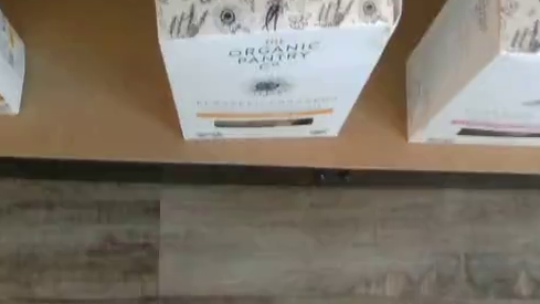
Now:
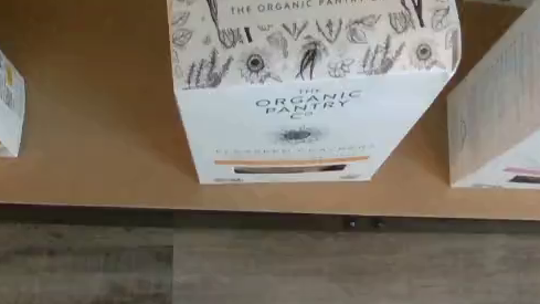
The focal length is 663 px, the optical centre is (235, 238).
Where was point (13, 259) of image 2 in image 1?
[14, 212]
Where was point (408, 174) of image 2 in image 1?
[370, 130]
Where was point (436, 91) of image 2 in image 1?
[382, 44]
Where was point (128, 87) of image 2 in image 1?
[119, 52]
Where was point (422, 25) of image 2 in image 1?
out of view
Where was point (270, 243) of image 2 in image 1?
[248, 198]
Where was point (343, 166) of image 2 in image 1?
[311, 120]
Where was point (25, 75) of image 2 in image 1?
[26, 41]
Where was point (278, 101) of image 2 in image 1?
[248, 51]
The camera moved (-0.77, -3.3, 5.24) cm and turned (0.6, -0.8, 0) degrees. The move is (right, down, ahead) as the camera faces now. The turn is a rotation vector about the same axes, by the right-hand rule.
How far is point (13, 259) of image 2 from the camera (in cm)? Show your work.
In image 1: (14, 212)
Lens distortion: small
With the camera's turn undone = (14, 212) rotated by (-0.6, 0.8, 0) degrees = (24, 219)
Parallax in y = 219 − 259 = -40 px
Pixels from centre = 219 − 238 = -19 px
Depth = (focal length × move down − pixels from centre × move ahead) / parallax = (663 × (-3.3) − (-19) × 5.24) / (-40) = (-2187.9 − (-99.56)) / (-40) = -2088.34 / (-40) = 52.2 cm
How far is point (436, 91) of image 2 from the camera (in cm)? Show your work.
In image 1: (382, 44)
Lens distortion: small
With the camera's turn undone = (382, 44) rotated by (-0.6, 0.8, 0) degrees = (391, 51)
Parallax in x = 391 − 436 = -45 px
Pixels from centre = 391 − 235 = 156 px
Depth = (focal length × move right − pixels from centre × move ahead) / parallax = (663 × (-0.77) − 156 × 5.24) / (-45) = (-510.51 − 817.44) / (-45) = -1327.95 / (-45) = 29.5 cm
